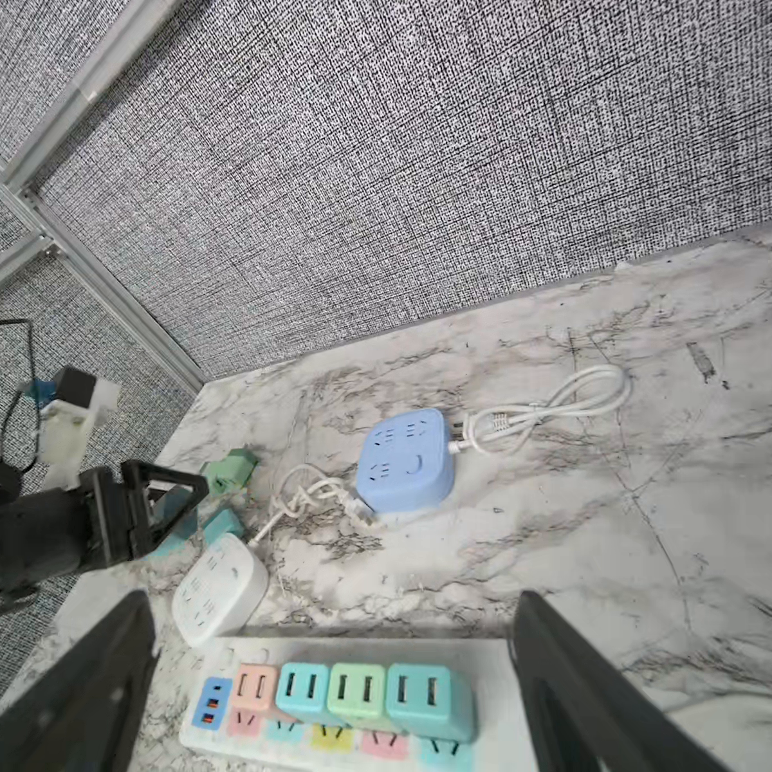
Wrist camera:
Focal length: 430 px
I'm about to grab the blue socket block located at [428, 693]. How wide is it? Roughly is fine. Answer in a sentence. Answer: Measured across, the blue socket block located at [428, 693] comes to 51 mm.
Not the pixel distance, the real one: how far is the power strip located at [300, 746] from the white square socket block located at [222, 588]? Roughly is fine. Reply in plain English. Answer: Straight-line distance, the power strip located at [300, 746] to the white square socket block located at [222, 588]: 184 mm.
